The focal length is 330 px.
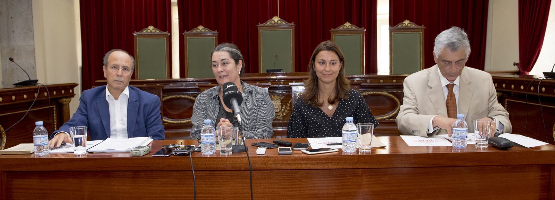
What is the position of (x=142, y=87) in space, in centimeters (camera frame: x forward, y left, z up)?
(356, 146, 13)

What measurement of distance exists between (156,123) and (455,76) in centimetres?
170

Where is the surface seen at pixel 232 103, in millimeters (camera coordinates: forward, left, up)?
(1196, 162, -14)

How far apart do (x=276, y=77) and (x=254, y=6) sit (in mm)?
2546

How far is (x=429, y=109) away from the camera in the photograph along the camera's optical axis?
1.80 meters

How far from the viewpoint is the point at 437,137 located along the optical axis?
1.56 m

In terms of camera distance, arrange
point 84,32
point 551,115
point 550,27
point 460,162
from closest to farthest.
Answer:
point 460,162 → point 551,115 → point 550,27 → point 84,32

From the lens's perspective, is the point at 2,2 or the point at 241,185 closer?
the point at 241,185

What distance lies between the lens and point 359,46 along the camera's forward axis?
190 inches

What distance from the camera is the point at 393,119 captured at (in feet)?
13.0

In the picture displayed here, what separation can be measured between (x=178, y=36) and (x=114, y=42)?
1.11 metres

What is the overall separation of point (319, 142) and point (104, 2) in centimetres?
584

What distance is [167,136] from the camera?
155 inches

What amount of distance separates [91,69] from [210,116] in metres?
5.10

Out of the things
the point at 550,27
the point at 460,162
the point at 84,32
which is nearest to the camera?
the point at 460,162

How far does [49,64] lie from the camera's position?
505 cm

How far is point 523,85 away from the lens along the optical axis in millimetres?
2729

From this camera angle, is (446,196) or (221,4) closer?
(446,196)

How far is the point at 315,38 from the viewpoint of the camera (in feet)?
19.5

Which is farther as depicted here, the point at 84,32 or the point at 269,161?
the point at 84,32

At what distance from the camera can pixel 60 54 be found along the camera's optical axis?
5.42 metres

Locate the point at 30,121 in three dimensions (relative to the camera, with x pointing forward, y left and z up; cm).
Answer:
(315, 236, -20)

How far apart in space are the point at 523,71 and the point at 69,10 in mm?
7223
